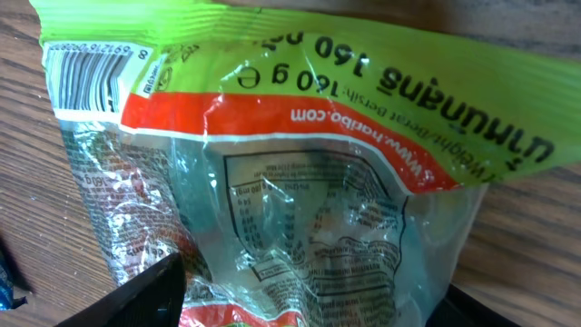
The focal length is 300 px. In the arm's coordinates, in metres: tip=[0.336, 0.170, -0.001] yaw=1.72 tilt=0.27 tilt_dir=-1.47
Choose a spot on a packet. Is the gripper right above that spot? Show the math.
Packet: at (291, 139)
Where the gripper would land: (287, 270)
Offset right in the picture ≈ 0.002 m
Offset up in the picture ≈ 0.047 m
Picture right, in the arm's axes = (cos(yaw), sin(yaw)) = (cos(1.72), sin(1.72)) = (-0.149, 0.989)
Picture up, in the arm's axes = (-sin(yaw), cos(yaw)) = (-0.989, -0.149)
Move = offset right * picture right + offset up * picture up = 0.002 * (-0.149, 0.989) + 0.047 * (-0.989, -0.149) = (-0.047, -0.005) m
Goal = tip + move = (0.336, 0.170) + (-0.047, -0.005) = (0.289, 0.165) m
Distance to move = sqrt((-0.047)^2 + (-0.005)^2) = 0.047 m
Lined up (within 0.02 m)? 0.047 >= 0.02, so no
